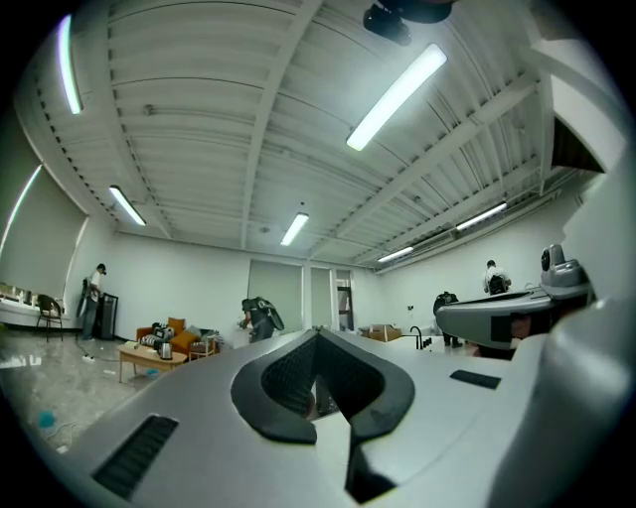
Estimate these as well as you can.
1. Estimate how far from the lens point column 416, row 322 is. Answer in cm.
409.3 cm
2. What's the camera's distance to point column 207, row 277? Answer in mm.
3124 mm
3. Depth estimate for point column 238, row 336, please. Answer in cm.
271.3 cm
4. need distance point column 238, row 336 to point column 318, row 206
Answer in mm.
3064 mm
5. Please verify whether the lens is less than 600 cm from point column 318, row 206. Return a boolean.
True
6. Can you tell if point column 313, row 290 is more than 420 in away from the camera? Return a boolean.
False
